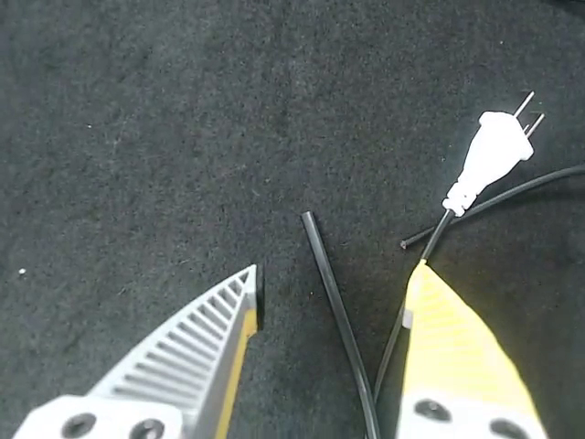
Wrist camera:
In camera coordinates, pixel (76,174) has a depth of 17.0 cm.
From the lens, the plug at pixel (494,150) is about 15.4 cm away.
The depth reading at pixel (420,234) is 16.5 cm.
